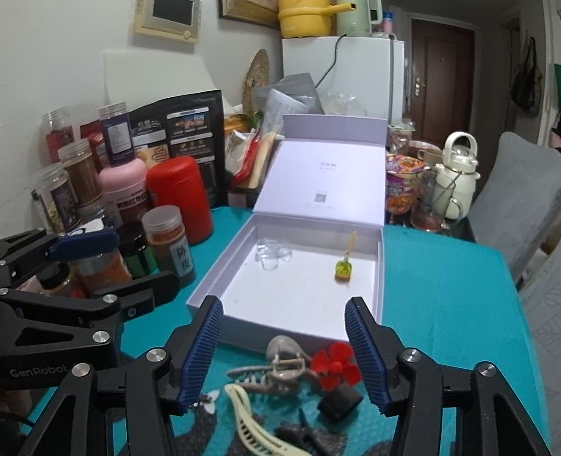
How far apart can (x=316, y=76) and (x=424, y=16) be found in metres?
3.099

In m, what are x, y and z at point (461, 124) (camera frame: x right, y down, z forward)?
(2.500, -1.438, 2.945)

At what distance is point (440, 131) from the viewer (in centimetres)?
316.7

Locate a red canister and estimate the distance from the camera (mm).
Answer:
(179,198), 445 mm

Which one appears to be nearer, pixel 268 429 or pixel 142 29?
pixel 268 429

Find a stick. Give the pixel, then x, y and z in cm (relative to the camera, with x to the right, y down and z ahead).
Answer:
[343,267], at (9.1, 5.7, 38.6)

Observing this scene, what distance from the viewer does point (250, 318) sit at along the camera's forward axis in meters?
0.347

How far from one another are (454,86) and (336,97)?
332.1cm

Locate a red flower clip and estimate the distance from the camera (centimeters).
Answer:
[336, 365], 23.7 centimeters

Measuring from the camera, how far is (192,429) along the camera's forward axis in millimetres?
214

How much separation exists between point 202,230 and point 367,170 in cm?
33.0

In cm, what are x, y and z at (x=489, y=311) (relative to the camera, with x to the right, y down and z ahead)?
(30.9, 12.3, 30.0)

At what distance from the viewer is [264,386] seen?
0.238m

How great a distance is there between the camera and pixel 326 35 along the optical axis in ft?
2.951

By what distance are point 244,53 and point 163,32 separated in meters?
0.427

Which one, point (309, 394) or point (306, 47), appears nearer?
point (309, 394)

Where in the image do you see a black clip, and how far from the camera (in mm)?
[315, 444], 189 mm

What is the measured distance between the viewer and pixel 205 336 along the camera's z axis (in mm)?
97

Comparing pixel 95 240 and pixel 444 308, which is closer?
pixel 95 240

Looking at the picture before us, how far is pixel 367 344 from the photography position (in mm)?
90

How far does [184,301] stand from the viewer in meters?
0.376

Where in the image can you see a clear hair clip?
(271,257)

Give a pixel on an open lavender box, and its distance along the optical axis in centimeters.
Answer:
(219, 276), 37.1 centimeters
